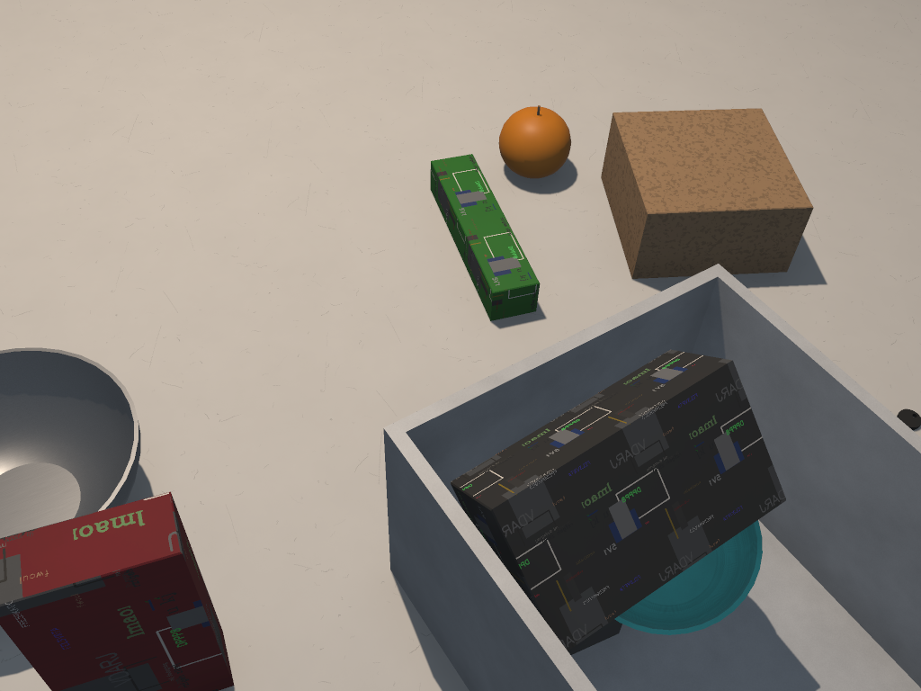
### I wonder if the spot at (710,575) is further away from the camera than the box at (624,490).
A: Yes B: No
A: Yes

### Please estimate how far the box at (624,490) lies from the spot at (127,675).
A: 15 centimetres B: 31 centimetres
B: 31 centimetres

### Find the distance between the spot at (873,584) and the camera.
A: 24 centimetres B: 38 centimetres C: 15 centimetres D: 61 centimetres
D: 61 centimetres

### How far back from the lens is the spot at (844,637)?
A: 15 centimetres B: 8 centimetres C: 31 centimetres D: 63 centimetres
D: 63 centimetres

### How far does the camera sit from the spot at (127,675)?
A: 54 centimetres B: 98 centimetres
A: 54 centimetres

### distance camera the spot at (885,545)
A: 87 centimetres B: 39 centimetres C: 59 centimetres
C: 59 centimetres

